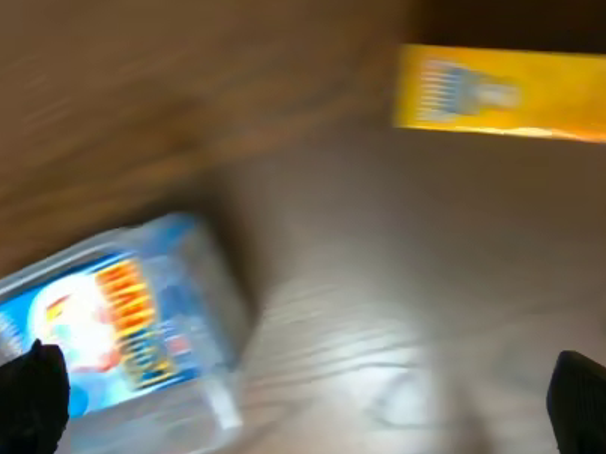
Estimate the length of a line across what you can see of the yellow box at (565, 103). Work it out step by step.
Actual size ≈ 3.9 cm
Edges: (563, 138), (570, 54)
Size in pixels = sqrt((570 - 563)^2 + (138 - 54)^2) = 84 px
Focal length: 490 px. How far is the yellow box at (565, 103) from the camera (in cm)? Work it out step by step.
Distance = focal length * actual size / size in pixels = 490 * 3.9 / 84 = 22.8 cm
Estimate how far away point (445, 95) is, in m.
0.237
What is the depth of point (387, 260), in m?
0.325
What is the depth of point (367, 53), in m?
0.294
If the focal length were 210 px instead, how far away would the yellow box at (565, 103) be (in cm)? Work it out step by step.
Distance = focal length * actual size / size in pixels = 210 * 3.9 / 84 = 9.8 cm
